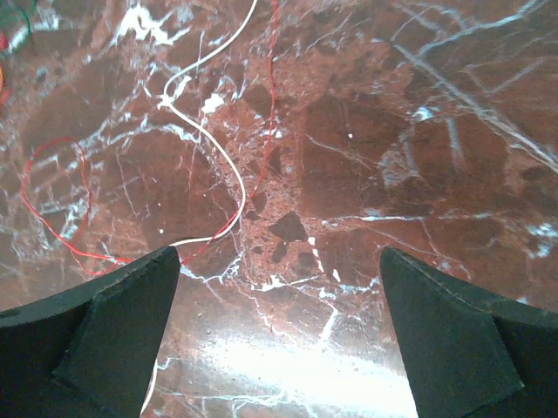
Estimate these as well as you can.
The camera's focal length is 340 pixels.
depth at the spot at 425,26: 23.9 cm.
the spot at 309,202 distance from viewpoint: 26.2 cm.
depth order the spot at 70,344 vs the spot at 269,36 - farther: The spot at 269,36.
